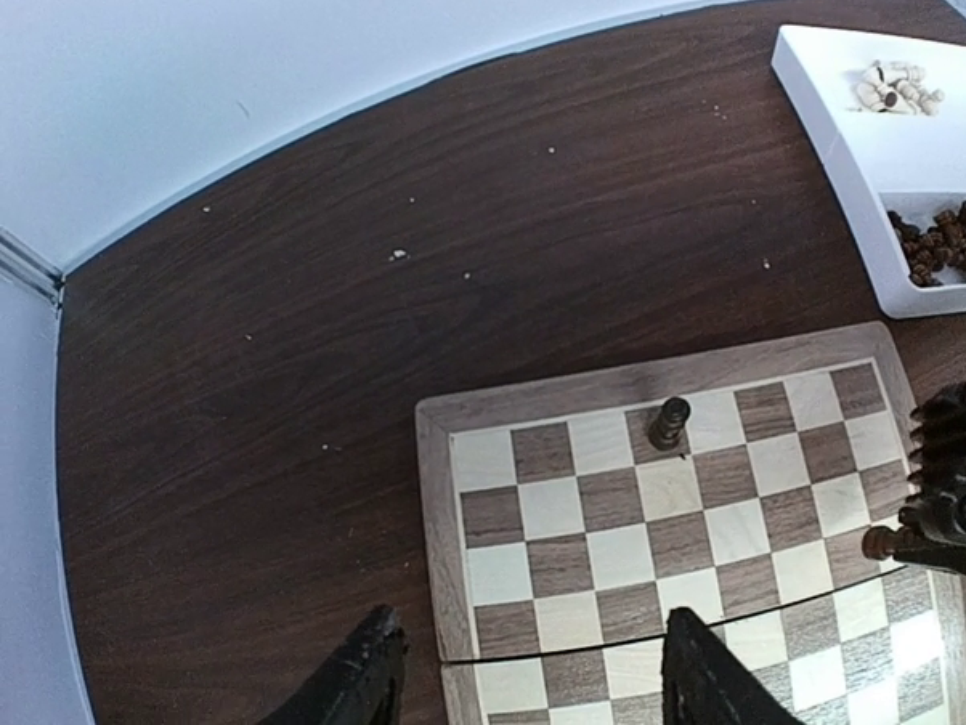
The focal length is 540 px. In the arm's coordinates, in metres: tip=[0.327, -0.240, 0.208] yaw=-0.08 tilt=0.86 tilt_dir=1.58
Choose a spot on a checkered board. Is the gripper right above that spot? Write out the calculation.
Checkered board: pixel (851, 656)
Spot straight below the gripper: (568, 607)
Offset right in the image ~ 0.149 m
Offset up in the image ~ -0.041 m
Image right, in the arm's axes = (cos(yaw), sin(yaw)) = (cos(-0.08), sin(-0.08)) = (0.997, -0.080)
Image up, in the arm's axes = (-sin(yaw), cos(yaw)) = (0.080, 0.997)
Move = offset right * image right + offset up * image up = 0.149 * (0.997, -0.080) + (-0.041) * (0.080, 0.997) = (0.145, -0.053) m
Goal = tip + move = (0.327, -0.240) + (0.145, -0.053) = (0.472, -0.293) m
Distance to move = sqrt(0.145**2 + (-0.053)**2) = 0.154 m
Lined up (within 0.02 m)? 0.154 >= 0.02, so no
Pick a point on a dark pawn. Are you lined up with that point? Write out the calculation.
Dark pawn: pixel (665, 432)
Spot straight below the gripper: (568, 607)
Offset right in the image ~ 0.049 m
Offset up in the image ~ 0.082 m
Image right, in the arm's axes = (cos(yaw), sin(yaw)) = (cos(-0.08), sin(-0.08)) = (0.997, -0.080)
Image up, in the arm's axes = (-sin(yaw), cos(yaw)) = (0.080, 0.997)
Move = offset right * image right + offset up * image up = 0.049 * (0.997, -0.080) + 0.082 * (0.080, 0.997) = (0.055, 0.078) m
Goal = tip + move = (0.327, -0.240) + (0.055, 0.078) = (0.382, -0.162) m
Distance to move = sqrt(0.055**2 + 0.078**2) = 0.095 m
Lined up (within 0.02 m)? 0.095 >= 0.02, so no
